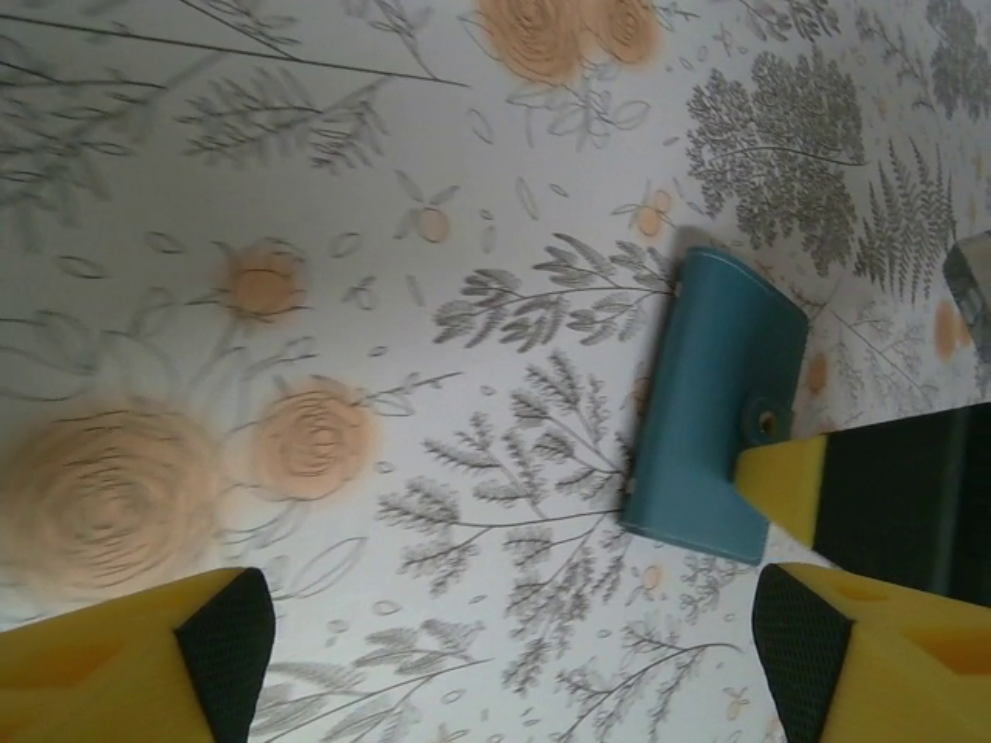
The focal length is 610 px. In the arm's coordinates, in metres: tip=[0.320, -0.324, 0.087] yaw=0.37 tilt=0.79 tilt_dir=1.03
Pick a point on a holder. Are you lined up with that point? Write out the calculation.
Holder: pixel (705, 395)
Going straight down, the gripper lands at: (335, 515)
Error right in the picture ~ 0.128 m
Error up in the picture ~ 0.025 m
Picture right, in the arm's axes = (cos(yaw), sin(yaw)) = (cos(0.37), sin(0.37)) = (0.932, 0.362)
Picture up, in the arm's axes = (-sin(yaw), cos(yaw)) = (-0.362, 0.932)
Move = error right * picture right + error up * picture up = 0.128 * (0.932, 0.362) + 0.025 * (-0.362, 0.932) = (0.110, 0.070) m
New position = tip + move = (0.320, -0.324) + (0.110, 0.070) = (0.430, -0.254) m
Distance to move = sqrt(0.110**2 + 0.070**2) = 0.130 m
Lined up (within 0.02 m)? 0.130 >= 0.02, so no
